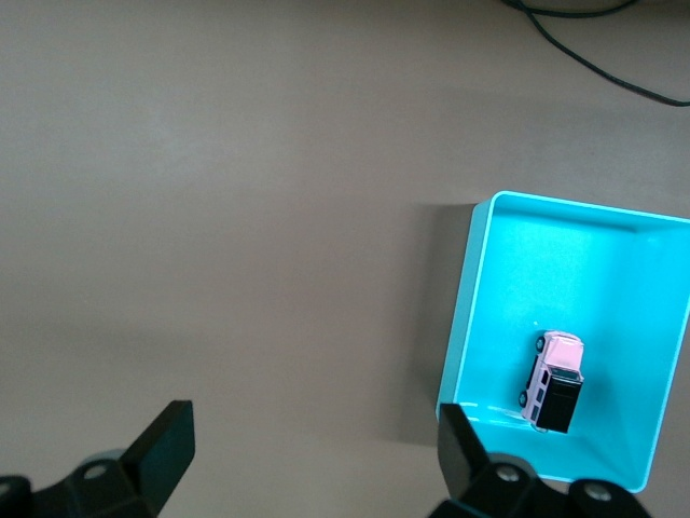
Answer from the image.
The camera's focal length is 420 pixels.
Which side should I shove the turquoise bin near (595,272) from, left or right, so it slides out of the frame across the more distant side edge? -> right
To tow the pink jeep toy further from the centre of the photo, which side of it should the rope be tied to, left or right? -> right
